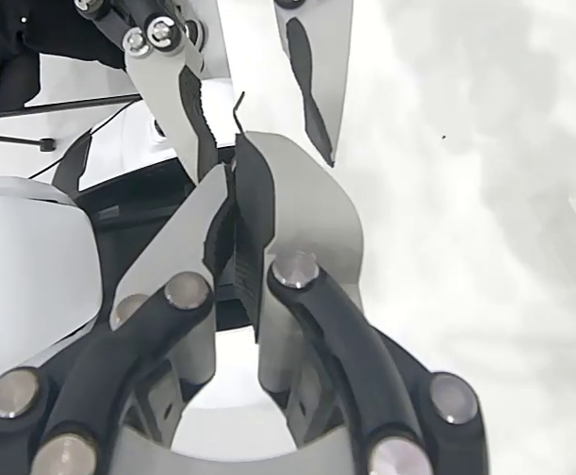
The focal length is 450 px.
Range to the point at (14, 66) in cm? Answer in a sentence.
I'd estimate 88.4 cm.

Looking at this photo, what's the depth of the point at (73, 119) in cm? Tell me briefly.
Approximately 129.3 cm.

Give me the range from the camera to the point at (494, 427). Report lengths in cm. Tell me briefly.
About 30.9 cm.

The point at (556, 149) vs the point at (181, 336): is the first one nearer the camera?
No.

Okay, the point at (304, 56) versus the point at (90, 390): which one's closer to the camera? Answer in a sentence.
The point at (90, 390) is the nearer one.

